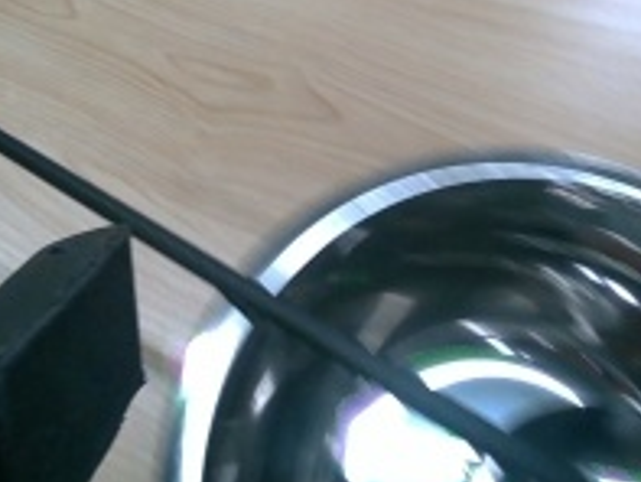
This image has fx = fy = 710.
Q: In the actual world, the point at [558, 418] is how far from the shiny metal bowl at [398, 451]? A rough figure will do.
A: 4cm
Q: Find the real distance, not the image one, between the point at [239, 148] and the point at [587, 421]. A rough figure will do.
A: 12cm
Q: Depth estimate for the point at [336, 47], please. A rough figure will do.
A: 24cm
